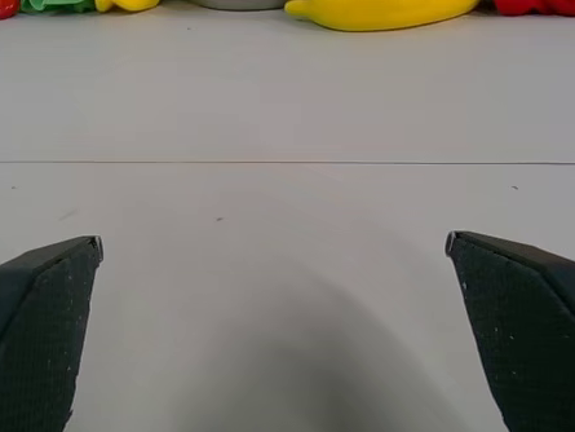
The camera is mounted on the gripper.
Q1. What's the z-distance of the spot at pixel (303, 258) from the camera? Round it. Reply in plain English.
A1. Roughly 16 cm.

Q2. Which is more close to camera, the spot at pixel (548, 400) or the spot at pixel (212, 177)? Reply in plain English.
A2. Pretty sure it's the spot at pixel (548, 400).

Q3. How far does the spot at pixel (303, 258) sit from the spot at pixel (343, 13)? Round it. Reply in plain English.
A3. I'd say 30 cm.

Q4. Tell me the distance from the viewpoint to the spot at pixel (343, 13). Round it. Reply in plain English.
A4. Maybe 40 cm.

Q5. Which one is deeper in the image, the spot at pixel (365, 39) or the spot at pixel (239, 166)? Reply in plain English.
A5. That's the spot at pixel (365, 39).

Q6. how far away is the spot at pixel (343, 286) from the camera in this shot
Round it. Reply in plain English.
A6. 15 cm from the camera.

Q7. Taking depth into account, what's the distance between the spot at pixel (239, 166) and the spot at pixel (548, 400)? Round it. Reply in plain English.
A7. Straight line: 16 cm.

Q8. Tell me the distance between the spot at pixel (365, 39) and the spot at pixel (212, 177). Round it. Reply in plain English.
A8. Estimated: 25 cm.

